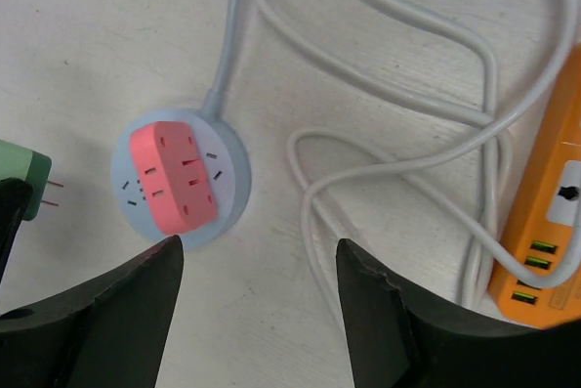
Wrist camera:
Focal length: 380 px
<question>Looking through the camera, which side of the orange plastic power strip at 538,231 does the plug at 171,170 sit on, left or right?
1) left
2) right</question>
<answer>1)</answer>
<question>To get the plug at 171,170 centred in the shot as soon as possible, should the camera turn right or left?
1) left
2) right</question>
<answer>1)</answer>
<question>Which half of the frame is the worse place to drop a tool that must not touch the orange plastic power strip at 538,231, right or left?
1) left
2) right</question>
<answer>2)</answer>
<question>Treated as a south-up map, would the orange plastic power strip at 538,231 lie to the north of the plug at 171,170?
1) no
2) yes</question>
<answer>2)</answer>
